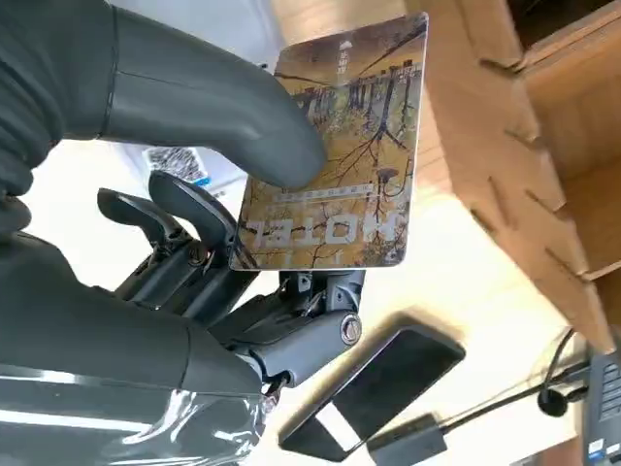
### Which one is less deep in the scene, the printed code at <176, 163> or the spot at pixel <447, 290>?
The printed code at <176, 163>.

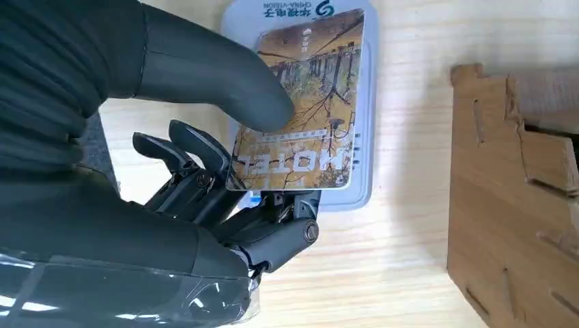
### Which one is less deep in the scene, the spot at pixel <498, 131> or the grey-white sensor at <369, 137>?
The spot at pixel <498, 131>.

